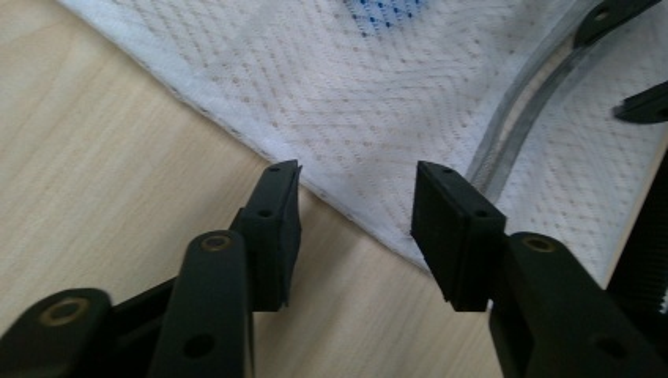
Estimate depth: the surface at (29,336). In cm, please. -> 5.1 centimetres
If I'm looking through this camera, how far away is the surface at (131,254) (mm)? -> 112 millimetres
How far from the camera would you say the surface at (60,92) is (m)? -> 0.112 metres
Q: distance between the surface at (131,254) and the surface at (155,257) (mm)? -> 7 millimetres
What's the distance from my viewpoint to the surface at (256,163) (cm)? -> 12.5 centimetres
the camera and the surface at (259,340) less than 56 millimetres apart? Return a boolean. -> false
